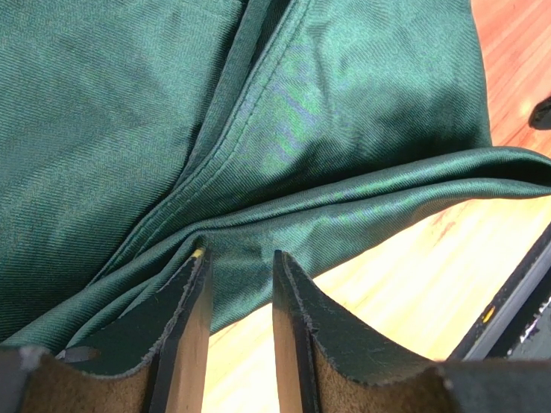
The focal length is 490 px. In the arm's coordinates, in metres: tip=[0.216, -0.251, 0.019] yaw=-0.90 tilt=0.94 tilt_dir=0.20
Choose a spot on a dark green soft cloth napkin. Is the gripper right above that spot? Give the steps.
Dark green soft cloth napkin: at (73, 102)
Going straight down, the gripper lands at: (227, 260)
Gap right in the picture: about -0.047 m
Gap up in the picture: about 0.047 m
Picture right, in the arm's axes = (cos(yaw), sin(yaw)) = (cos(-0.90), sin(-0.90)) = (0.622, -0.783)
Picture up, in the arm's axes = (-sin(yaw), cos(yaw)) = (0.783, 0.622)
Move = gap right * picture right + gap up * picture up = -0.047 * (0.622, -0.783) + 0.047 * (0.783, 0.622) = (0.008, 0.066) m
Target = tip + move = (0.216, -0.251) + (0.008, 0.066) = (0.224, -0.185) m
Length of the move = sqrt(0.008^2 + 0.066^2) = 0.066 m
Lined up (within 0.02 m)? 0.066 >= 0.02, so no
